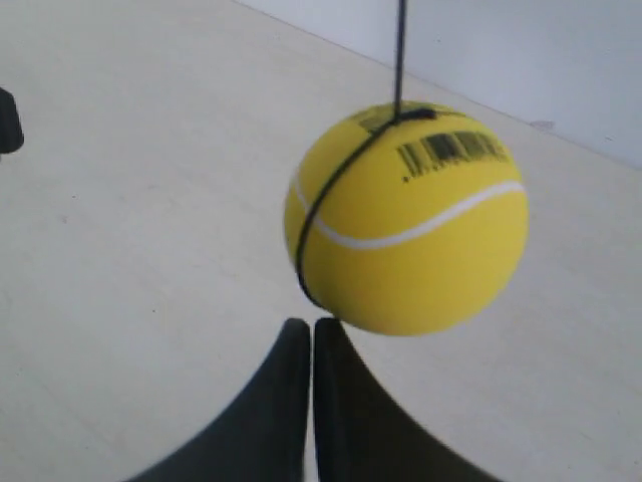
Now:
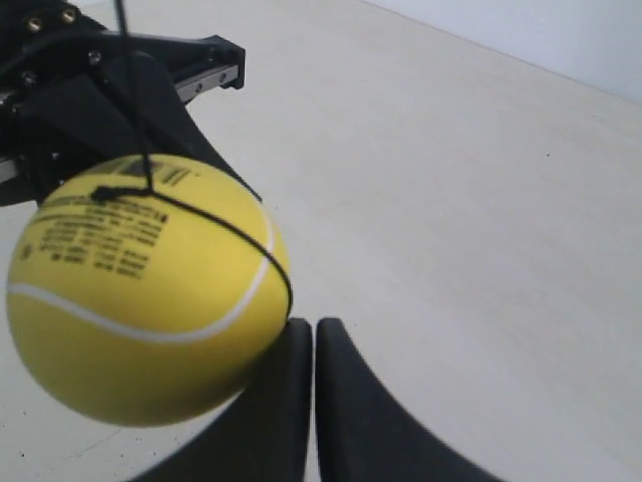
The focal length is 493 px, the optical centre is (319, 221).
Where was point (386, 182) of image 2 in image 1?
[198, 151]
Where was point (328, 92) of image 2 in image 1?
[140, 60]
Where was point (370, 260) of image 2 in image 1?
[176, 230]
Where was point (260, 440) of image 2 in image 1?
on the gripper
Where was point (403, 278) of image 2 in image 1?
[209, 245]
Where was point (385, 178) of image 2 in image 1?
[197, 147]
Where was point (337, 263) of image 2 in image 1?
[140, 236]
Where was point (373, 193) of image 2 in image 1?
[183, 162]
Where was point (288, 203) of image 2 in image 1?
[87, 177]
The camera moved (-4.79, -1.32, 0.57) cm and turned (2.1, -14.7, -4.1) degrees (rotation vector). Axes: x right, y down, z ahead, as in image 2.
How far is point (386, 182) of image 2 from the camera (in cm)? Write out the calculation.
Same point in image 1: (198, 151)
Lens distortion: small
Without the rotation = (198, 151) rotated by (-2.1, 14.7, 4.1) degrees = (331, 167)
Shift in x = 331 − 386 = -55 px
Pixels from centre = 331 − 319 = 12 px
Depth = (focal length × move right − pixels from centre × move ahead) ÷ shift = (493 × (-4.79) − 12 × 0.57) ÷ (-55) = (-2361.47 − 6.84) ÷ (-55) = -2368.31 ÷ (-55) = 43.1 cm
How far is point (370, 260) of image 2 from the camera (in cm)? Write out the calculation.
Same point in image 1: (176, 230)
Lens distortion: small
Without the rotation = (176, 230) rotated by (-2.1, 14.7, 4.1) degrees = (305, 242)
Shift in x = 305 − 370 = -65 px
Pixels from centre = 305 − 319 = -14 px
Depth = (focal length × move right − pixels from centre × move ahead) ÷ shift = (493 × (-4.79) − (-14) × 0.57) ÷ (-65) = (-2361.47 − (-7.98)) ÷ (-65) = -2353.49 ÷ (-65) = 36.2 cm
